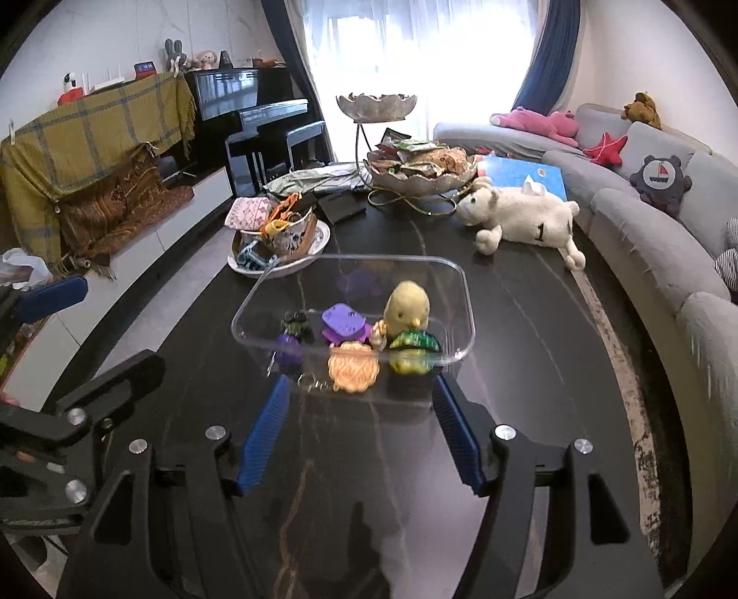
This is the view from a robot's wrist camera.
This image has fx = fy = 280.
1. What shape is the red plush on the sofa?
It is shaped like a star.
2. Could you estimate how far the white plush sheep at (x=521, y=219) is from the camera? Roughly is fine. Spell it out.
nineteen inches
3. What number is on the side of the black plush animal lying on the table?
The plush on the table is white, not black; it has a 1.
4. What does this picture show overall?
A robot gripper faces a dark table holding a clear bin of small toys, a tiered dish and a plush animal, in a living room with a grey sofa, a piano and a bright curtained window.
5. From where this photo was taken, how far away is the yellow chick at (x=408, y=307)? Roughly is fine. Spell it out.
eleven inches
6. In three-dimensional space, how far apart are the purple flat toy at (x=344, y=323) and the dark small toy at (x=295, y=323)? Roughly is fine. Spell it out.
three inches
